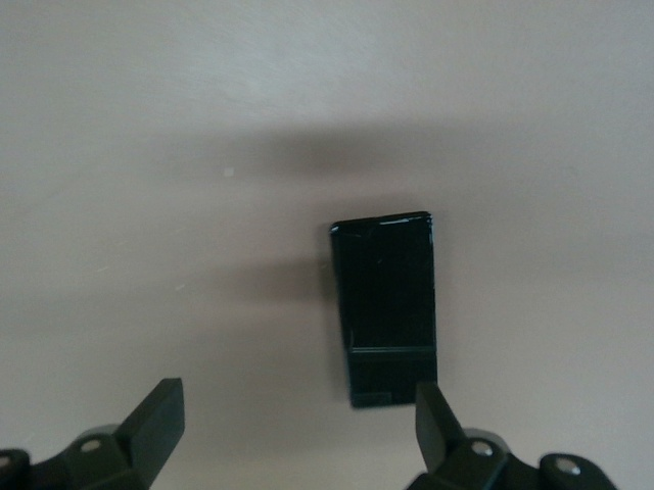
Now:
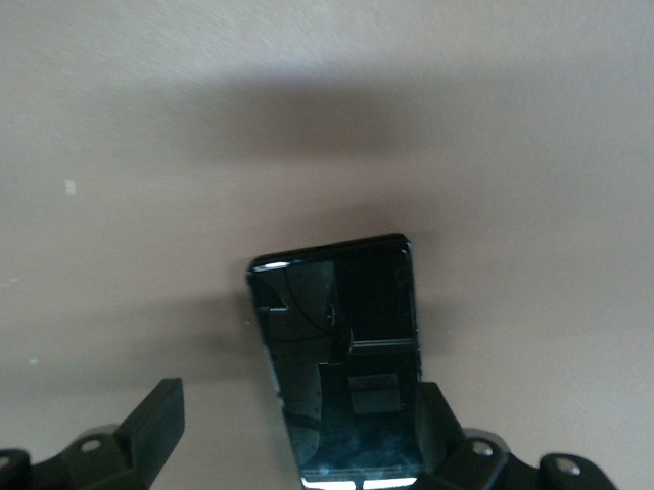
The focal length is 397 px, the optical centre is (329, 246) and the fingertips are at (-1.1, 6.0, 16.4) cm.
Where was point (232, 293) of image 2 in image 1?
[316, 246]
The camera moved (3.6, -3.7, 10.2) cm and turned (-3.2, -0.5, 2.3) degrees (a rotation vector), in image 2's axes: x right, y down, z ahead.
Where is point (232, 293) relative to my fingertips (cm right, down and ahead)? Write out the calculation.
In image 1: (316, 246)
Lens distortion: small
Without the rotation = (316, 246) rotated by (3.2, 0.5, -2.3) degrees = (319, 224)
Parallax in x = 319 − 232 = 87 px
Pixels from centre = 319 − 329 = -10 px
Depth = (focal length × move right − pixels from centre × move ahead) ÷ parallax = (397 × 3.6 − (-10) × 10.2) ÷ 87 = (1429.2 − (-102)) ÷ 87 = 1531.2 ÷ 87 = 17.6 cm
Right of the camera = (x − centre x) × depth ÷ focal length = (232 − 329) × 17.6 ÷ 397 = -4.3 cm
Down from the camera = (y − centre y) × depth ÷ focal length = (293 − 246) × 17.6 ÷ 397 = 2.1 cm
From the fingertips = (right, down, depth) − fingertips = (-4.3, 2.1, 17.6) − (-1.1, 6.0, 16.4) = (-3.2, -3.9, 1.2) cm
Would the fingertips close on that exact spot? no
